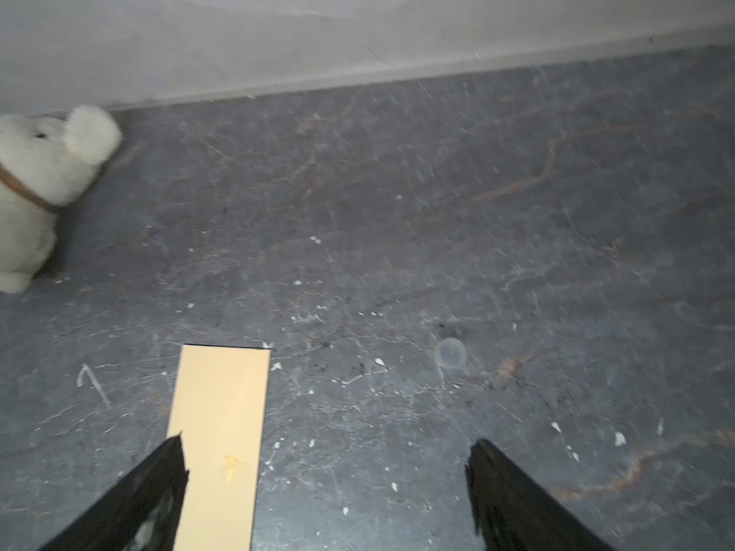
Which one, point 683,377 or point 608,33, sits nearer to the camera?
point 683,377

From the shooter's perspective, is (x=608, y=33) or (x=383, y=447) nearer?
(x=383, y=447)

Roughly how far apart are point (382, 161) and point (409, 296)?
162 mm

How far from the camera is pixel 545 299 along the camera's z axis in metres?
0.33

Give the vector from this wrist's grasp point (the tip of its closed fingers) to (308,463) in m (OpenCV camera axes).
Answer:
(-0.046, 0.123, 0.206)

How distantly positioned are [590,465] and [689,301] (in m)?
0.17

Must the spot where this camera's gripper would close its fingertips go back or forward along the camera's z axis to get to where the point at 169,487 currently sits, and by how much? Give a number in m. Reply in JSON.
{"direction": "back", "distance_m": 0.021}

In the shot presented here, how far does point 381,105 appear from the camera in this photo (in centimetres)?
40.7

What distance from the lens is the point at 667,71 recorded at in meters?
0.39

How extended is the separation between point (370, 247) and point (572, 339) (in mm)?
210

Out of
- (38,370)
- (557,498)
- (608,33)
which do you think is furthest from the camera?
(608,33)

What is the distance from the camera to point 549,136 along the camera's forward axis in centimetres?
37.5

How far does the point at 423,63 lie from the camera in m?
0.42

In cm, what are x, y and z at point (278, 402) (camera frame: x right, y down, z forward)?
(-9.6, 12.6, 31.7)

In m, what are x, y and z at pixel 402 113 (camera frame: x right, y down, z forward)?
(0.040, -0.192, 0.400)

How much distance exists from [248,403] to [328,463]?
0.10 m

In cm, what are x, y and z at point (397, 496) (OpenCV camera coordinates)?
(2.5, 19.0, 28.8)

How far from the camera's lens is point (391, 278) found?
344 millimetres

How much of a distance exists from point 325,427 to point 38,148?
1.576ft

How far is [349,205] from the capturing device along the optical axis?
37.2cm

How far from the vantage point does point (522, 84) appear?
397mm

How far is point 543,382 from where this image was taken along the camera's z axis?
12.11 inches

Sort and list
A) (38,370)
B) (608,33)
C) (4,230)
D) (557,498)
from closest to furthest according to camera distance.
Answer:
(557,498) → (4,230) → (38,370) → (608,33)

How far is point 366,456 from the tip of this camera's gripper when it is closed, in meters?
0.23

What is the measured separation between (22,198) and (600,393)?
2.201ft

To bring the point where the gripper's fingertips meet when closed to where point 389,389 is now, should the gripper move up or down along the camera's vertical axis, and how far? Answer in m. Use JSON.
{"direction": "down", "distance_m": 0.056}
